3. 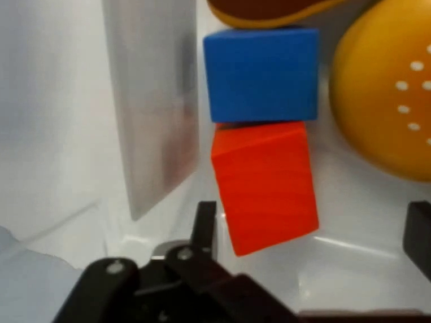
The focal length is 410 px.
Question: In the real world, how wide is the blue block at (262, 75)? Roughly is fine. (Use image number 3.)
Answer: Around 4 centimeters.

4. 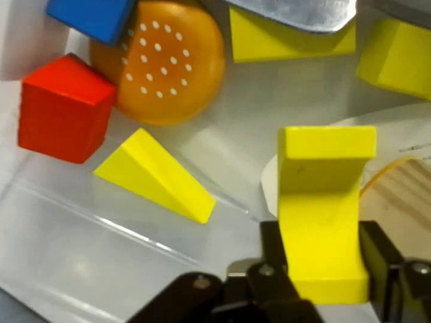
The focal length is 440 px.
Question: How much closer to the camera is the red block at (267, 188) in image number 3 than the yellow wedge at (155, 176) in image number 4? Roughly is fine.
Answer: 10 centimeters.

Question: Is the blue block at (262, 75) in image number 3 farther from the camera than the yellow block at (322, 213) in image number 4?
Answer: No.

